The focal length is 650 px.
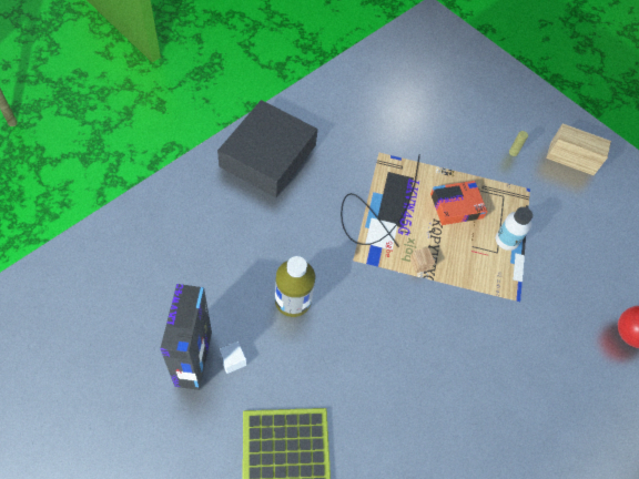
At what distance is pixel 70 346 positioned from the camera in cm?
105.0

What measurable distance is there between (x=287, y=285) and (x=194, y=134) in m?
1.222

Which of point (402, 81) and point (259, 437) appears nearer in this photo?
point (259, 437)

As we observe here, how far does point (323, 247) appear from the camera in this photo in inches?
46.29

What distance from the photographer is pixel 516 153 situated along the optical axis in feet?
4.283

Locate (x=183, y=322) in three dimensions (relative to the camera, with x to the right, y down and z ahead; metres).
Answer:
(-0.187, 0.114, 0.900)

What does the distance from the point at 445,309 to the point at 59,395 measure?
642mm

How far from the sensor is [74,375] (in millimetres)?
1028

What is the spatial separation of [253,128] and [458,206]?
1.349ft

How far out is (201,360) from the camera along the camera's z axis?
39.58 inches

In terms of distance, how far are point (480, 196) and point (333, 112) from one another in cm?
34.6

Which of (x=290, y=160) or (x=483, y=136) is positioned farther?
(x=483, y=136)

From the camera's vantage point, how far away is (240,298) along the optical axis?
1.114m

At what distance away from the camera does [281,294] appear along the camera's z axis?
41.20 inches

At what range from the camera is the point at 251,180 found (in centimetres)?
121.7

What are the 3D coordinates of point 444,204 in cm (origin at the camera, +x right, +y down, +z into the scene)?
(23.2, -6.5, 121.0)

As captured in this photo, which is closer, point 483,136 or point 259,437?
point 259,437

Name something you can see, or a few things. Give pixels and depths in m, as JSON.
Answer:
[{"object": "cube", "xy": [422, 260], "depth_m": 1.145}, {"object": "box", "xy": [267, 148], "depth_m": 1.209}, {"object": "bottle", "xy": [514, 228], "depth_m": 1.148}]
